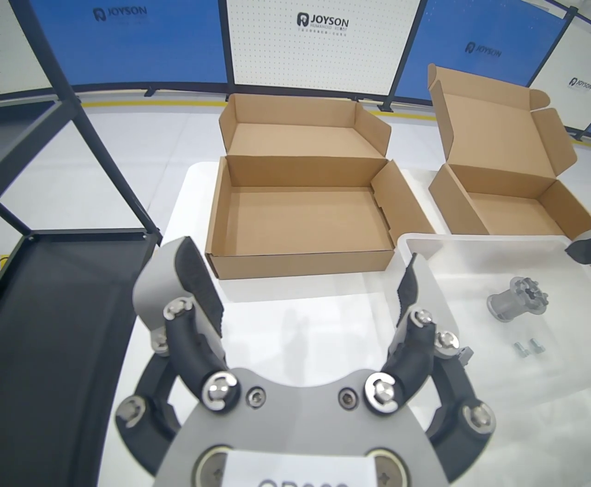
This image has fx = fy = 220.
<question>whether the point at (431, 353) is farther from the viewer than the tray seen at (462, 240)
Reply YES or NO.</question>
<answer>NO</answer>
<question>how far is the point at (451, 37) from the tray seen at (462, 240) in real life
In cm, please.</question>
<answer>240.8 cm</answer>
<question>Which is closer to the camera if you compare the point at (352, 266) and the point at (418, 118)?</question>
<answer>the point at (352, 266)</answer>
